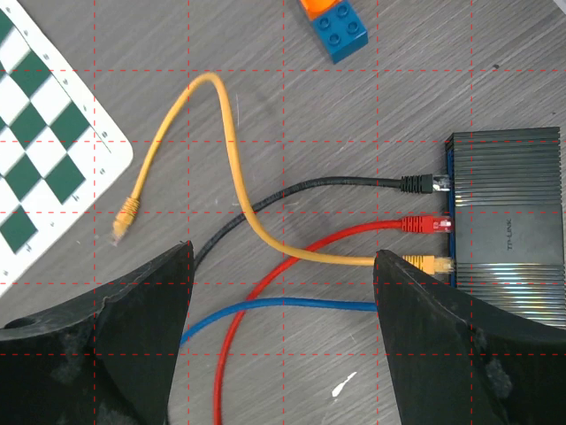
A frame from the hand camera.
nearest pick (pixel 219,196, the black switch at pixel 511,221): The black switch at pixel 511,221
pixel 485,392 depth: 6 cm
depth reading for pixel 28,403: 6 cm
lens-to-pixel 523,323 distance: 8 cm
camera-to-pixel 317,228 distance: 31 cm
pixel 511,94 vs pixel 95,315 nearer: Pixel 95,315
